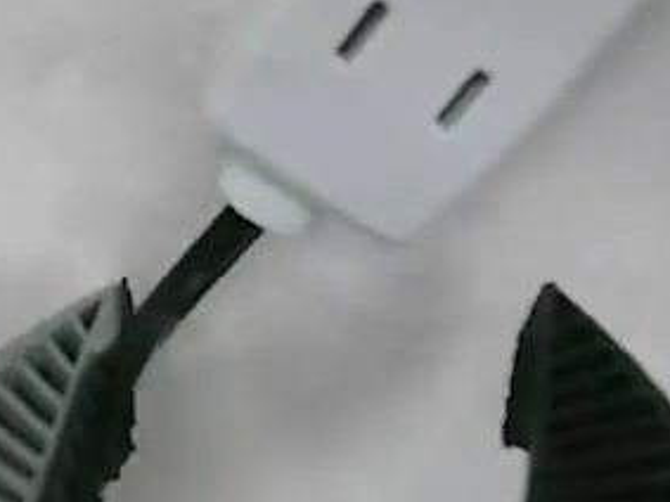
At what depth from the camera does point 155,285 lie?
0.417 ft

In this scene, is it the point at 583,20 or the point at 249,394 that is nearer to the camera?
the point at 583,20

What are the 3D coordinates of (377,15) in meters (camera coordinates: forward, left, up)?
(0.111, -0.005, 0.024)

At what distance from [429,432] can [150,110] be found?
0.187 ft

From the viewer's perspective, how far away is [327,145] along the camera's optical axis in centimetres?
11.8

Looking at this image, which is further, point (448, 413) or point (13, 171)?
point (448, 413)

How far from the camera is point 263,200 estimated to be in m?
0.123

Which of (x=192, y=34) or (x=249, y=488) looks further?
(x=249, y=488)

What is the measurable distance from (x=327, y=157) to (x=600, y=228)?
3.4cm

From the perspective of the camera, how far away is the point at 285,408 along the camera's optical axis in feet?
0.457

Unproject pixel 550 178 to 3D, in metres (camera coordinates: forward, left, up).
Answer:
(0.127, -0.024, 0.008)

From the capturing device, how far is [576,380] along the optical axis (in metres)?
0.120

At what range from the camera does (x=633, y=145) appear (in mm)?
126

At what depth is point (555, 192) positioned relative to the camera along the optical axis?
128 mm

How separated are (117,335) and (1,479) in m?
0.024

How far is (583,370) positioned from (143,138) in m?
0.052

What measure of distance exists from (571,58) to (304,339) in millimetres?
46

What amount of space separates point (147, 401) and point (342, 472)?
0.028 meters

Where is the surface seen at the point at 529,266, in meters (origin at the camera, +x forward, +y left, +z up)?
(0.133, -0.023, -0.002)

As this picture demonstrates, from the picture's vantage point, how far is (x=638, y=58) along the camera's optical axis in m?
0.121

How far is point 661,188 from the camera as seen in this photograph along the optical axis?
0.129 m
